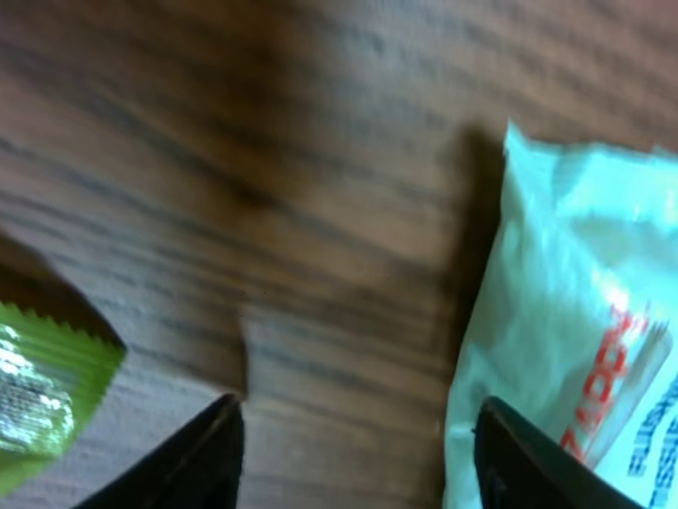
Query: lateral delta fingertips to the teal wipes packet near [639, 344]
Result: Right 0.054m
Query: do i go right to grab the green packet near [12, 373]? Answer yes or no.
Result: No
